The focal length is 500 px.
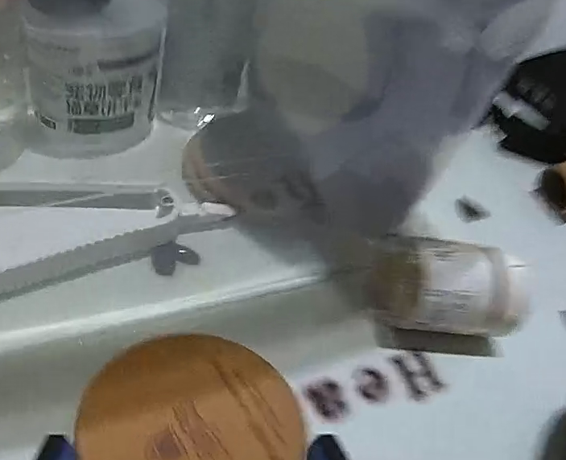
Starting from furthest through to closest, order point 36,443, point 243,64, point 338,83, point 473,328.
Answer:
point 243,64 → point 473,328 → point 338,83 → point 36,443

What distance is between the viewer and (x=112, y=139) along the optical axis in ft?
0.96

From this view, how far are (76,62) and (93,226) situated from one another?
0.10 m

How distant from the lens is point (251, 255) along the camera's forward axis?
0.27 meters

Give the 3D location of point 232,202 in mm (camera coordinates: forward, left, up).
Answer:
(276, 28, 16)

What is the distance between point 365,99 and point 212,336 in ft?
0.42

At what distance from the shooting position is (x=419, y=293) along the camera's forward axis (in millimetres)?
230

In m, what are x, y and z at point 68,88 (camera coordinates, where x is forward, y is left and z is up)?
(0.258, 0.118, 0.086)

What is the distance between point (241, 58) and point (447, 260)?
179 mm

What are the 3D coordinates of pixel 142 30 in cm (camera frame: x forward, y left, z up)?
(26.0, 7.4, 11.7)

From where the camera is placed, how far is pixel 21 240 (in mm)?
224

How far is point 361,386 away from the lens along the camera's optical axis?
22.8 centimetres

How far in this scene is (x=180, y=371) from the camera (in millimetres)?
201

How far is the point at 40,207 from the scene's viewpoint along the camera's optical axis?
242mm

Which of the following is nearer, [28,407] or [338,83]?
[28,407]

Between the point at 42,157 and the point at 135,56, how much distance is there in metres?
0.09

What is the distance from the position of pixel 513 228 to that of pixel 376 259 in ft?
0.54

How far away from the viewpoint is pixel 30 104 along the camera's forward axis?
10.53 inches

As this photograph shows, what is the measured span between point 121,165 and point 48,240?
84 millimetres

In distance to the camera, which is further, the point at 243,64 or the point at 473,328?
the point at 243,64

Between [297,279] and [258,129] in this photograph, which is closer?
[297,279]

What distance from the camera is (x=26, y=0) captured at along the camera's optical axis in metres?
0.22

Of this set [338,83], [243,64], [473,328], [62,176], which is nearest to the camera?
[338,83]
